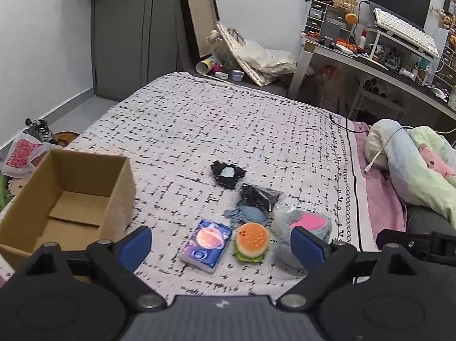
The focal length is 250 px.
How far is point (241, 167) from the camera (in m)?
0.500
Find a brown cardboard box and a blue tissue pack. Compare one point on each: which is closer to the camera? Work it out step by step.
Brown cardboard box: at (76, 201), depth ≈ 37.8 cm
Blue tissue pack: at (203, 249), depth ≈ 32.7 cm
Compare the depths: 32.7 < 37.8
Answer: blue tissue pack
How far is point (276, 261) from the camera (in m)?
0.336
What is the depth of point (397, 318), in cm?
4.3
